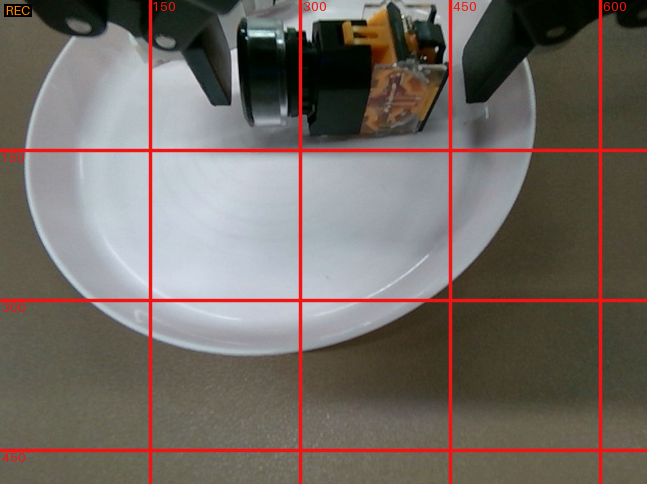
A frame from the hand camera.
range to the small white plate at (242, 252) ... 141 mm
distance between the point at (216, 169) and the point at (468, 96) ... 100 mm
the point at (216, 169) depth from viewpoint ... 155 mm
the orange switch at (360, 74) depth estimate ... 126 mm
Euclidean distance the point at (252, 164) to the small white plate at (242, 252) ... 37 mm
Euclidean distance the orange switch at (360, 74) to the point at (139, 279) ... 102 mm
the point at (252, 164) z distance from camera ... 155 mm
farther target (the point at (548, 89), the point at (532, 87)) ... the point at (548, 89)
